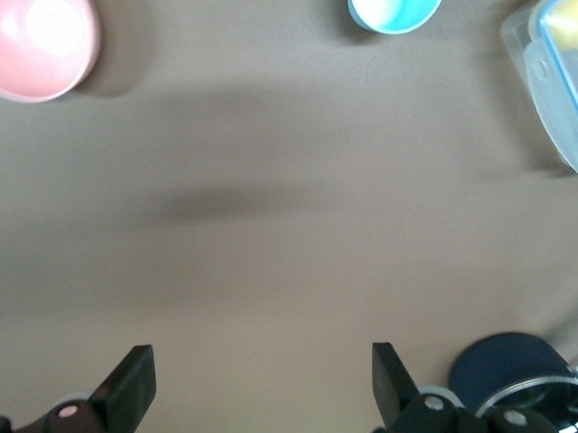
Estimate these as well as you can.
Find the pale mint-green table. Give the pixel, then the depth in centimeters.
I don't see a pale mint-green table.
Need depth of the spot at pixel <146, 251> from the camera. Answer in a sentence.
Measured from the camera, the spot at pixel <146, 251> is 47.0 centimeters away.
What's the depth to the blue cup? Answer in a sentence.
The camera's distance to the blue cup comes out to 35.8 centimeters.
